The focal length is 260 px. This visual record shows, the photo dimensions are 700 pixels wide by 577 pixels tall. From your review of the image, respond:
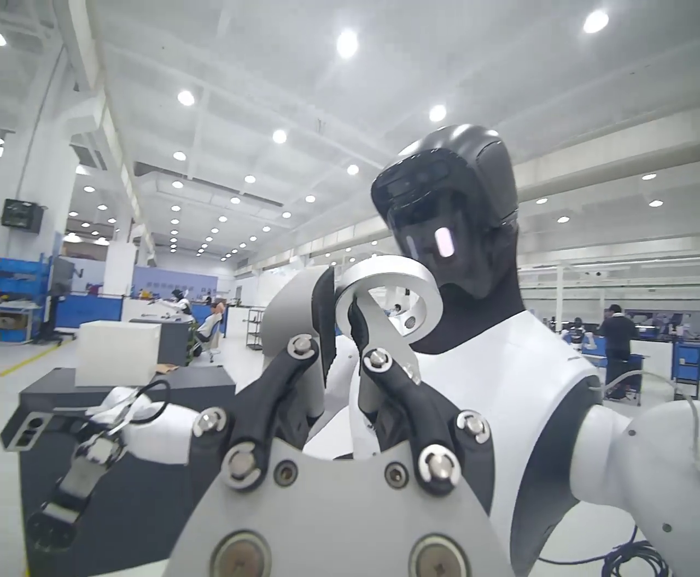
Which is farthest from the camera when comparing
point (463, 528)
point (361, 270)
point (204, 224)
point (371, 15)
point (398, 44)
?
point (204, 224)

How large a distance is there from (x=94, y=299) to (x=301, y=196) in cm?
523.0

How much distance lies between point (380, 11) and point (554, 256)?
6153 millimetres

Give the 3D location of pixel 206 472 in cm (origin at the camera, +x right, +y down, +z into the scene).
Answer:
(-3.3, 4.4, 6.1)

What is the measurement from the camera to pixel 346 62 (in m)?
3.309

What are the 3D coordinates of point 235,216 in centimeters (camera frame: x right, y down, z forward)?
(-303.7, -218.3, 746.5)

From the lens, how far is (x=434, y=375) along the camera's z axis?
298 millimetres

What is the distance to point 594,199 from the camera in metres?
4.373

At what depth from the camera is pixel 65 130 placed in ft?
12.773

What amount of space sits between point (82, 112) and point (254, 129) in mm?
2630

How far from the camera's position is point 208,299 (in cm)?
680.0

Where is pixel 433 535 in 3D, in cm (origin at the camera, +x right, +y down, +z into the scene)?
(1.9, 4.9, 4.9)

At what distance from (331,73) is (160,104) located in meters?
3.052

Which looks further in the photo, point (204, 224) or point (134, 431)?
point (204, 224)

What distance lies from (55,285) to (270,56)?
5.931 metres

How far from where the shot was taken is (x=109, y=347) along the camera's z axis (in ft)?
3.288

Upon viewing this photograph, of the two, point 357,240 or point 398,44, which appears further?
point 357,240

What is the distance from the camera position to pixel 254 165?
18.335 ft

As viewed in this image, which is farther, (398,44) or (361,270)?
(398,44)

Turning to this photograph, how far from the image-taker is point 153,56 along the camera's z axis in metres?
3.395

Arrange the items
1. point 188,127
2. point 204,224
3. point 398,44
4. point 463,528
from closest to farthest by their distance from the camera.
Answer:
point 463,528 < point 398,44 < point 188,127 < point 204,224

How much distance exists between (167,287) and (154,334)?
6.810 metres

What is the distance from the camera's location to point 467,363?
0.953 feet
